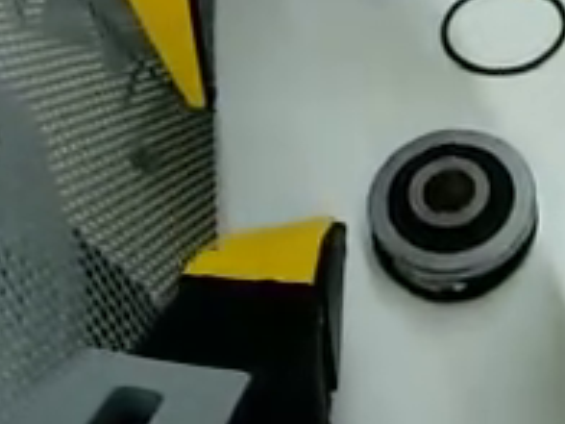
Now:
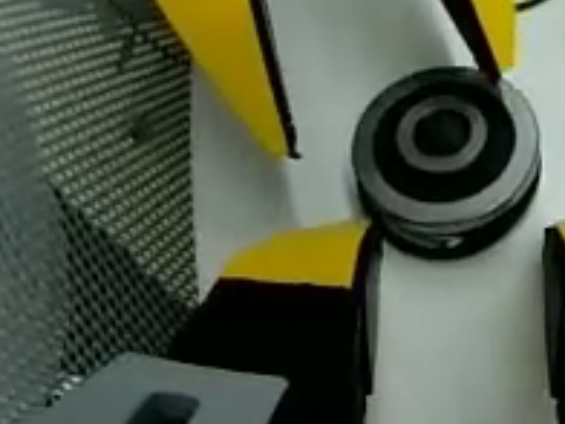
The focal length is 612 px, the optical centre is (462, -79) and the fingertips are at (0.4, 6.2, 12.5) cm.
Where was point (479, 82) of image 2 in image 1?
[481, 144]
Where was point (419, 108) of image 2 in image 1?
[428, 168]
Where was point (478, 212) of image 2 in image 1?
[483, 260]
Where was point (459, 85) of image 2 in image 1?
[463, 146]
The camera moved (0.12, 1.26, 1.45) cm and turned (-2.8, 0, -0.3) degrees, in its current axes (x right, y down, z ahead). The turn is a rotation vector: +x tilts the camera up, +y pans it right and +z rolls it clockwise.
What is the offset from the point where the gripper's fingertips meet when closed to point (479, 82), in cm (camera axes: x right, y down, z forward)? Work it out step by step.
In image 1: (481, 144)
Lens distortion: too large to triangulate
Depth ≈ 13.6 cm
Right of the camera = (x - centre x) × depth / focal length = (479 - 462) × 13.6 / 612 = 0.4 cm
Down from the camera = (y - centre y) × depth / focal length = (82 - (-79)) × 13.6 / 612 = 3.6 cm
From the fingertips = (right, down, depth) - fingertips = (0.4, 3.6, 13.6) - (0.4, 6.2, 12.5) = (0.0, -2.6, 1.1) cm
Between the fingers? no
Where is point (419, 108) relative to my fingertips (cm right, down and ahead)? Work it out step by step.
In image 1: (428, 168)
Lens distortion: too large to triangulate
Depth ≈ 13.3 cm
Right of the camera ≈ -1.0 cm
Down from the camera ≈ 4.2 cm
From the fingertips = (right, down, depth) - fingertips = (-1.0, 4.2, 13.3) - (0.4, 6.2, 12.5) = (-1.4, -2.0, 0.8) cm
Between the fingers? no
